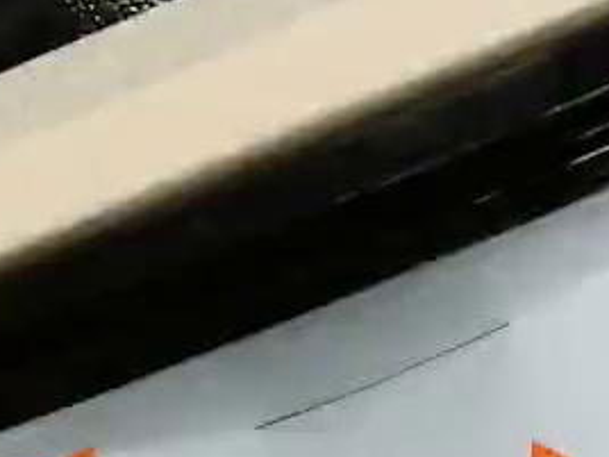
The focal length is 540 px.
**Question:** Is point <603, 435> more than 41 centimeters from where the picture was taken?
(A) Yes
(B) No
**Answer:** A

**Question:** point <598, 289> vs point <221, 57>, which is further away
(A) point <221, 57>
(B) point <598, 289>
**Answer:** B

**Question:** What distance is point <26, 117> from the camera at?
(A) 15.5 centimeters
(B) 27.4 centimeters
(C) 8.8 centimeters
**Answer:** A

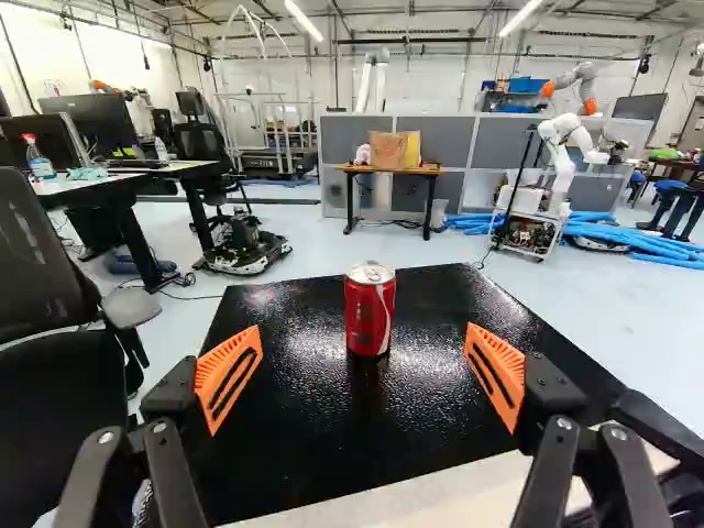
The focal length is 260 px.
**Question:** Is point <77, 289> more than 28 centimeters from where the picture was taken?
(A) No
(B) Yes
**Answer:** B

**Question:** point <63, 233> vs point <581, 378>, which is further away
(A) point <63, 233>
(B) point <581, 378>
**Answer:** A

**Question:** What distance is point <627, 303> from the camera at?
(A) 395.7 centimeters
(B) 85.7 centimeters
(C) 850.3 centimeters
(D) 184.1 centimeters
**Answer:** D

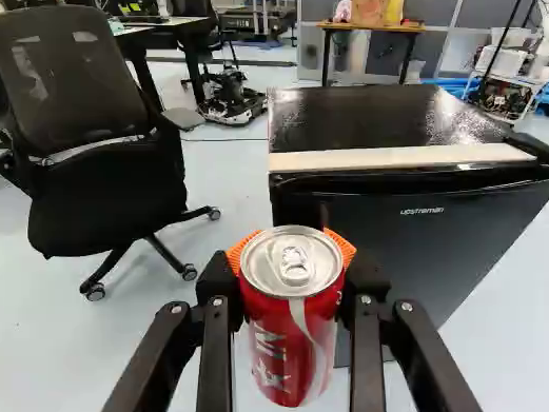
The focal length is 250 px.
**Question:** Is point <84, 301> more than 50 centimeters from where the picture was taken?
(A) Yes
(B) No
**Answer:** A

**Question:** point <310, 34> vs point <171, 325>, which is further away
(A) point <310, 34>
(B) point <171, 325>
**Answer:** A

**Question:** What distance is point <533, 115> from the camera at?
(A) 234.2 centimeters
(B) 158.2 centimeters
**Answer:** A

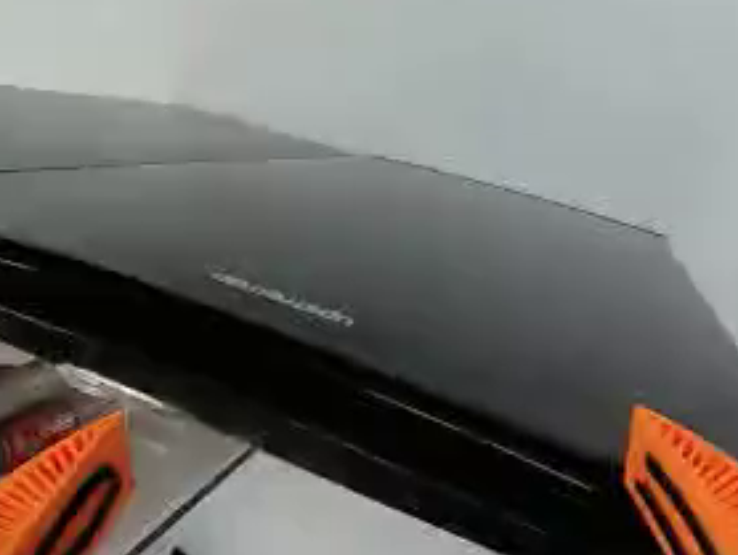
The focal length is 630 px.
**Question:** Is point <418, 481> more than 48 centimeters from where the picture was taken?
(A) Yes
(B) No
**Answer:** B

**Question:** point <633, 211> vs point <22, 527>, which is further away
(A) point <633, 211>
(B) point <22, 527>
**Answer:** A

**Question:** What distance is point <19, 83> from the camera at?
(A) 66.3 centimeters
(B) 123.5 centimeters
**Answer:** B

